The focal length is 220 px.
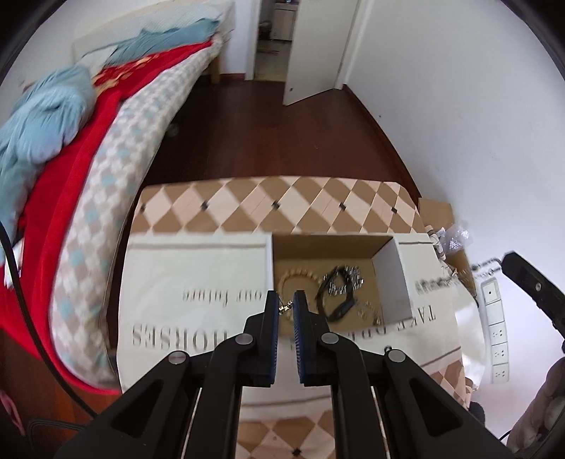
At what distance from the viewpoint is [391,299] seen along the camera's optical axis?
277 millimetres

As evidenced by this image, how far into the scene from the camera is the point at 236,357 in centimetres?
6.9

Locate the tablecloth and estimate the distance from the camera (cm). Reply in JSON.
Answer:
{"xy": [197, 279], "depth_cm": 28.7}

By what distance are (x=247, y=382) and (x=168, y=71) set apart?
1056 millimetres

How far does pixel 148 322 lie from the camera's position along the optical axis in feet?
0.800

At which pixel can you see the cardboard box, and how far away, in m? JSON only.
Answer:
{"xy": [392, 279], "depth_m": 0.279}

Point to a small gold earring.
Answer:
[284, 308]

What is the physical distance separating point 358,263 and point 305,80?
1587 mm

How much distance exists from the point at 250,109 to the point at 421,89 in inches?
44.24

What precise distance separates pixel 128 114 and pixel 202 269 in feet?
1.770

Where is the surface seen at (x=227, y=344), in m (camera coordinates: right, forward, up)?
(-0.022, 0.076, -0.041)

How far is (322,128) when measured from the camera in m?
1.286

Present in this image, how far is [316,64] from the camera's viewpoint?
4.103ft

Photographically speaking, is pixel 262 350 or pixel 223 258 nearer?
pixel 262 350

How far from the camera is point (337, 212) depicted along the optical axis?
375 millimetres

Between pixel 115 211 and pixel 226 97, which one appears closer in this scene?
pixel 115 211

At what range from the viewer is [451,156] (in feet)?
2.428

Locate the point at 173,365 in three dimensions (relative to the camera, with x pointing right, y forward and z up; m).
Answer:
(-0.039, 0.061, -0.045)

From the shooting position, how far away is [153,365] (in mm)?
216

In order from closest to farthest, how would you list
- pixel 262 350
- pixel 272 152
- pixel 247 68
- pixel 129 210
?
pixel 262 350 < pixel 129 210 < pixel 272 152 < pixel 247 68
